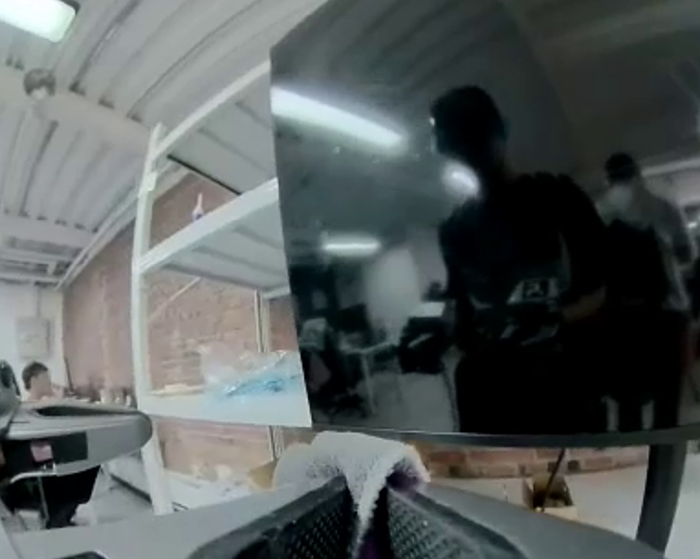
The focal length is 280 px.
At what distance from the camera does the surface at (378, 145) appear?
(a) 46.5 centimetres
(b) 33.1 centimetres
(b) 33.1 centimetres
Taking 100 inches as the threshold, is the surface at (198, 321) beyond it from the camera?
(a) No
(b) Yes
(a) No
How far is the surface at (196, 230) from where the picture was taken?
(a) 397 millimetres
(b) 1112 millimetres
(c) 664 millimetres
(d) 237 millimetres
(c) 664 millimetres
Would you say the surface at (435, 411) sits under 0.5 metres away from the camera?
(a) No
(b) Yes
(b) Yes
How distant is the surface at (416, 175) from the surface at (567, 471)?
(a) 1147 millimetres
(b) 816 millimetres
(a) 1147 millimetres
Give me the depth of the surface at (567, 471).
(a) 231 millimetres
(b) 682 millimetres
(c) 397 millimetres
(b) 682 millimetres
